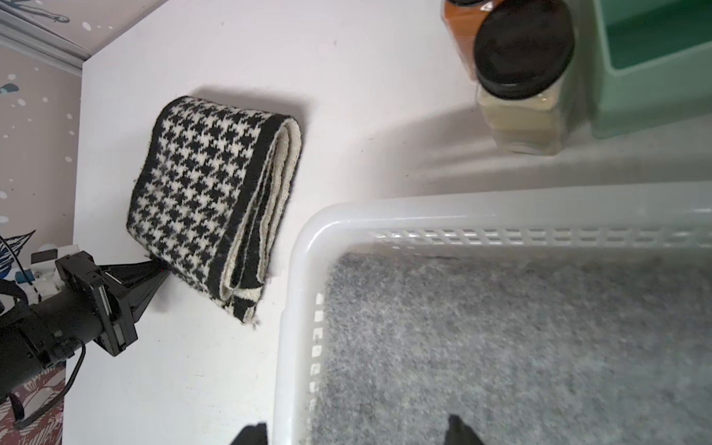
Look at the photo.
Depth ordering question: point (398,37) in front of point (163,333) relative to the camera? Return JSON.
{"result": true}
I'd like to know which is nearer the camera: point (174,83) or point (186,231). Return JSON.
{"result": "point (186,231)"}
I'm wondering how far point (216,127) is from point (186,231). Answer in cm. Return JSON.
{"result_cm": 10.7}
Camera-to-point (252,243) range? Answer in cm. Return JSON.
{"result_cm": 34.0}
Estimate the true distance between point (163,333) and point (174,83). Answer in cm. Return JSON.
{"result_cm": 31.5}
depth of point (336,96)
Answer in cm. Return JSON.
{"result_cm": 34.2}
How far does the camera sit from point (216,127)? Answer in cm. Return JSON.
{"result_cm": 36.8}
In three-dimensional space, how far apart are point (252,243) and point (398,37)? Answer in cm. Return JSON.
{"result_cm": 22.0}
